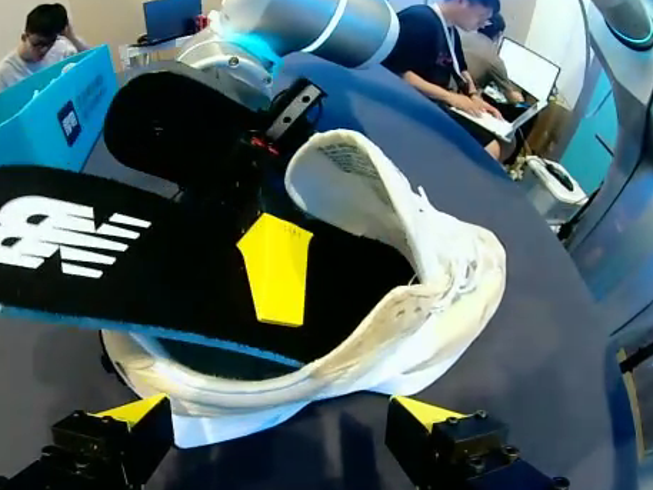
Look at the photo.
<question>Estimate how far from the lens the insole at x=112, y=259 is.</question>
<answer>7.1 cm</answer>
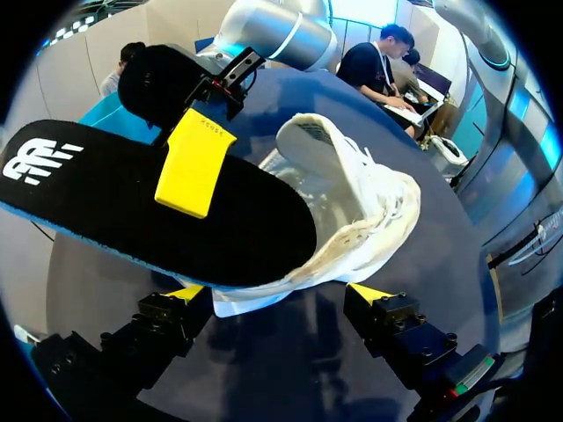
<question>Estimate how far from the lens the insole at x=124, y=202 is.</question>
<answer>4.7 cm</answer>
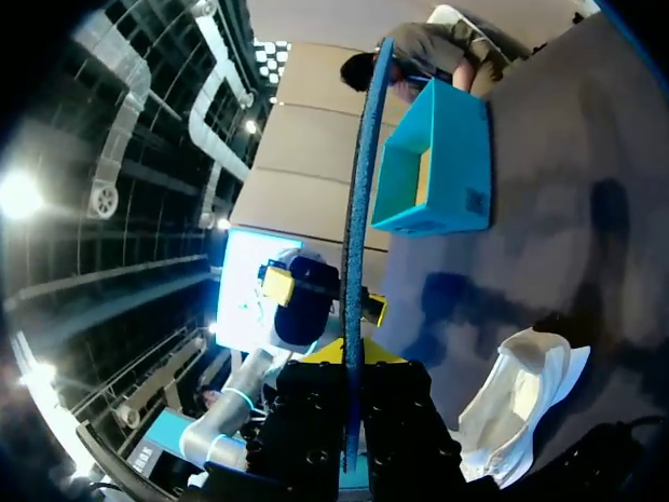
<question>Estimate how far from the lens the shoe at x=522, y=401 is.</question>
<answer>15.9 cm</answer>
